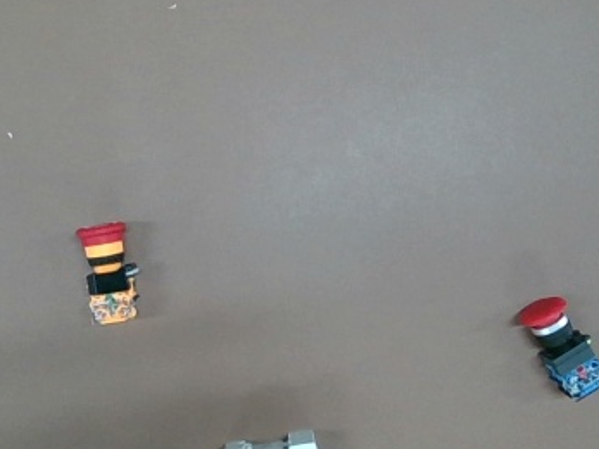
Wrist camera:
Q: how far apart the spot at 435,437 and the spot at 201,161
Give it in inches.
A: about 11.8 inches
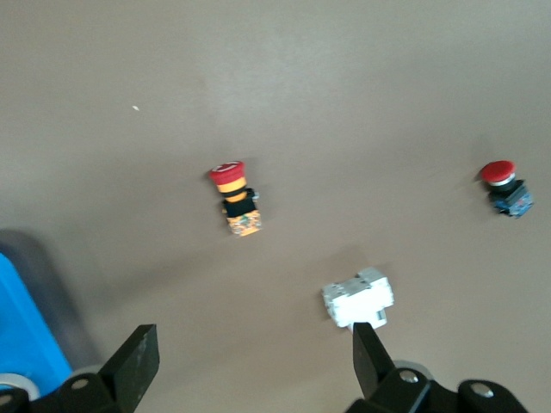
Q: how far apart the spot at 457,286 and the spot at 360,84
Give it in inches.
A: about 13.0 inches
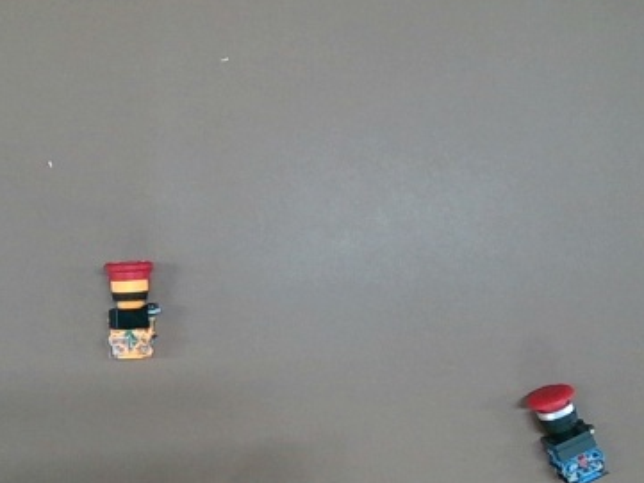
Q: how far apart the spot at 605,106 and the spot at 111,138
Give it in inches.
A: about 16.2 inches
